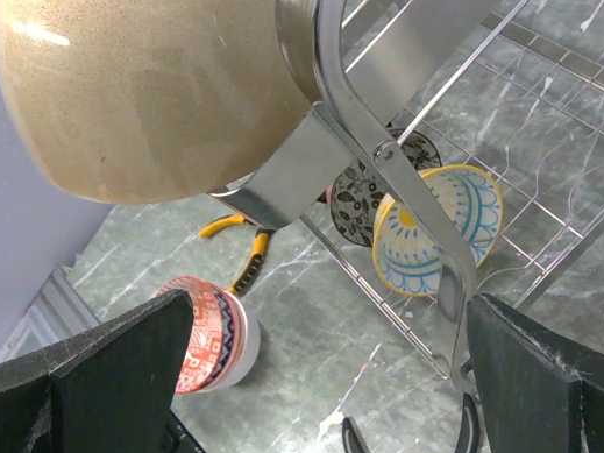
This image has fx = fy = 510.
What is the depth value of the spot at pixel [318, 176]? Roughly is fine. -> 17 centimeters
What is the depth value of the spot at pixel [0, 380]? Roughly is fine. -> 9 centimeters
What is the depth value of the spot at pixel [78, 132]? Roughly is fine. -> 16 centimeters
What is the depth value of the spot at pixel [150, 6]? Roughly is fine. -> 14 centimeters
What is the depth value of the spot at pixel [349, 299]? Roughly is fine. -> 54 centimeters
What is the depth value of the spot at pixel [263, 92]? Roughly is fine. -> 15 centimeters
